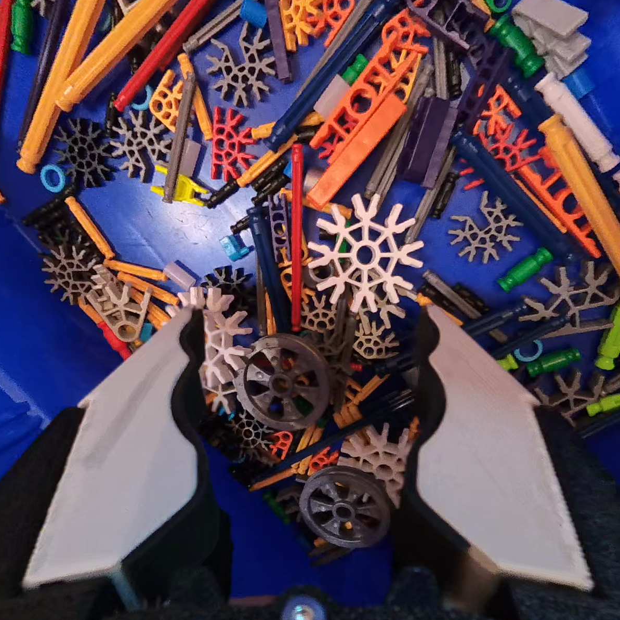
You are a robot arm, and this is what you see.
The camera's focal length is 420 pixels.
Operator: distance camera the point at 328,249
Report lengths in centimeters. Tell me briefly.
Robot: Roughly 14.1 centimetres from the viewpoint.
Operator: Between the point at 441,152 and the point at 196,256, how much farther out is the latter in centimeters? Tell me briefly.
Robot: Something like 3.1 centimetres.
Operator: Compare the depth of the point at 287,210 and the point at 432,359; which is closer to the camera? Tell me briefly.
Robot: The point at 432,359, it seems.
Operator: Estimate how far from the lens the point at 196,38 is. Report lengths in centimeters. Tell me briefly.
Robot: It's roughly 14.2 centimetres from the lens.
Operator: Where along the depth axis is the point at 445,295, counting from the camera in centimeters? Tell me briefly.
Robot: That's 14.8 centimetres.
